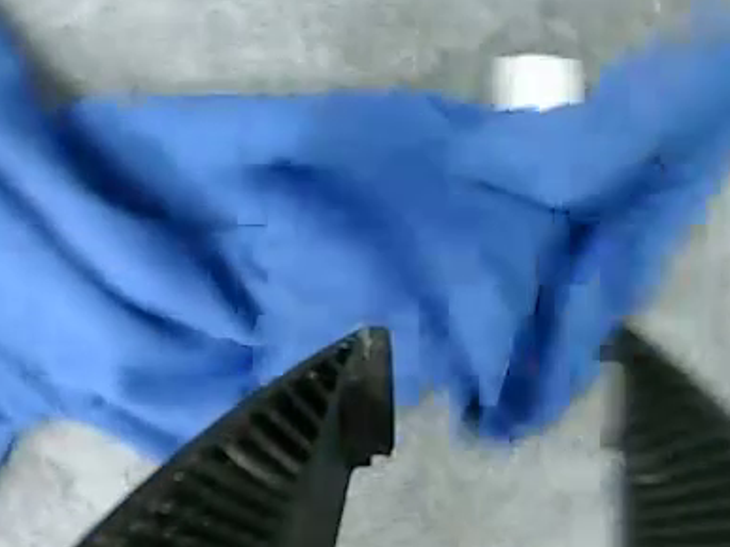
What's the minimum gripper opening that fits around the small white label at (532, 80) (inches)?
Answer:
0.7
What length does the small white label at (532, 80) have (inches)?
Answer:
1.2
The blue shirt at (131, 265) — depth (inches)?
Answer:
10.2
